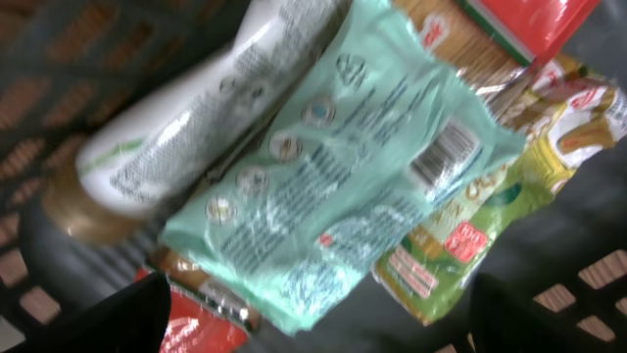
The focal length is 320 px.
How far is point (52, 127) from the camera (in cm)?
13.4
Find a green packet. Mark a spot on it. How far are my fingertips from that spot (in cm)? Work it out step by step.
Where the fingertips would meet: at (311, 290), depth ≈ 9.5 cm
Green packet: at (384, 136), depth ≈ 11.6 cm
Ahead = object depth - fingertip depth = 11.6 - 9.5 = 2.1 cm
Right of the fingertips ≈ 2.6 cm
Down from the fingertips ≈ -4.9 cm
Total distance = √(ahead² + right² + down²) = √(2.1² + 2.6² + (-4.9)²) = 5.9 cm
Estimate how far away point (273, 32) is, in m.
0.12
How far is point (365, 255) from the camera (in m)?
0.13
